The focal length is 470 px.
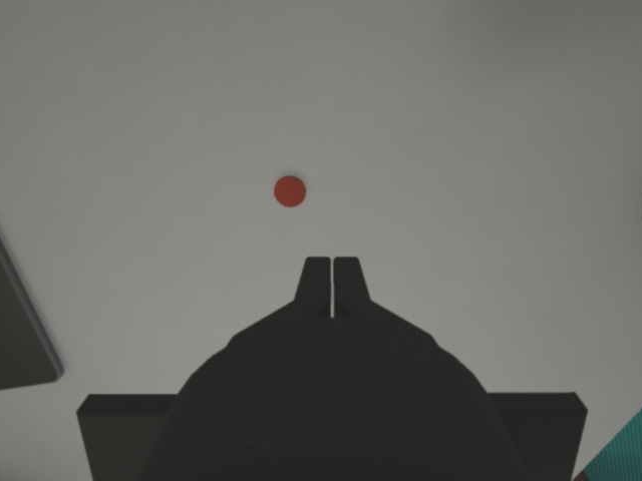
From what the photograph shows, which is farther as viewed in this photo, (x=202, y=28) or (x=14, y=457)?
(x=14, y=457)

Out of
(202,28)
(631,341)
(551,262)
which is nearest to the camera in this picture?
(202,28)

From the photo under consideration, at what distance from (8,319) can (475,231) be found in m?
0.35

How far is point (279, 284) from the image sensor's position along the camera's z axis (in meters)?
0.34

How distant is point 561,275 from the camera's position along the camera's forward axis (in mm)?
336

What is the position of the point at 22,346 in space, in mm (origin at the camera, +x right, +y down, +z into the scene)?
(-226, 80, 361)

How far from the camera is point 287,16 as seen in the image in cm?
27.5

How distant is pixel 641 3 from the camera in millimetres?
267

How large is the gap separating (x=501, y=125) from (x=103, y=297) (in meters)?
0.30

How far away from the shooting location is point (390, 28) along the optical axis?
27.6 centimetres

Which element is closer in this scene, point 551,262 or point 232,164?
point 232,164

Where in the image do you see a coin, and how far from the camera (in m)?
(290,191), 0.314 m

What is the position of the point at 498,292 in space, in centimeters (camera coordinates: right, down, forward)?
(13.1, 3.8, 34.2)

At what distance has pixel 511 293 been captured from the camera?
342mm

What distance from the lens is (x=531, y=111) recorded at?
292 millimetres

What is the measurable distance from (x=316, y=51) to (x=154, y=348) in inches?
9.87

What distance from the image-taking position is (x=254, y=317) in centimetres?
35.6

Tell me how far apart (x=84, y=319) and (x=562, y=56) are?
0.38 meters
